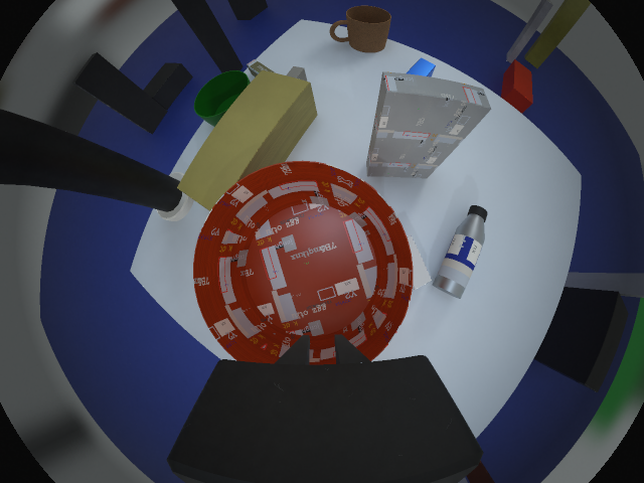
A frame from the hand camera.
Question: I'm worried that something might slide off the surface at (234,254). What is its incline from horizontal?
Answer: Around 71°.

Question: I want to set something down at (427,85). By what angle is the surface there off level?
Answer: Around 0°.

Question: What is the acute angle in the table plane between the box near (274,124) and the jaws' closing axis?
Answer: Around 58°.

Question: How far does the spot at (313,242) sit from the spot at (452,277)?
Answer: Around 193 mm.

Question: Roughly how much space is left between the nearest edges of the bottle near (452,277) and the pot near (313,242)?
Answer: Around 66 mm.

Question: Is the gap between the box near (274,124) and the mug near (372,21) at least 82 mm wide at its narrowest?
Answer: Yes.

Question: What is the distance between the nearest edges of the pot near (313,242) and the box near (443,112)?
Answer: Around 46 mm.

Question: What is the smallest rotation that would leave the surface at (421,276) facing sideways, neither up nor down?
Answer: Around 90°.

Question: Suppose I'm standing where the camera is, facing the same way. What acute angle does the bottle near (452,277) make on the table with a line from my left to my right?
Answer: Around 62°.

